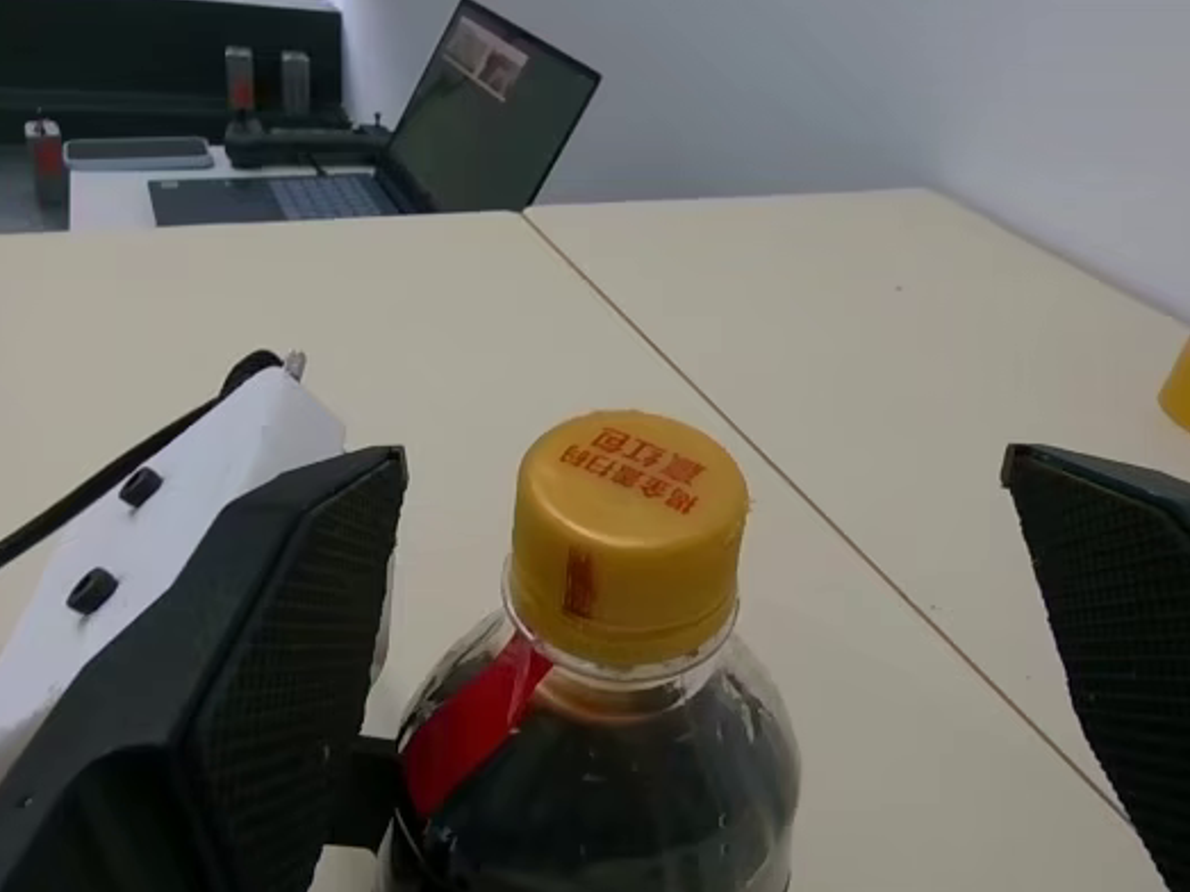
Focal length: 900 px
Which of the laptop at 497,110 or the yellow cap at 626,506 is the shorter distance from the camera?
the yellow cap
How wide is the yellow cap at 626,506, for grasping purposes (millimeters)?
around 26 mm
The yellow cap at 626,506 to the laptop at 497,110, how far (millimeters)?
around 873 mm
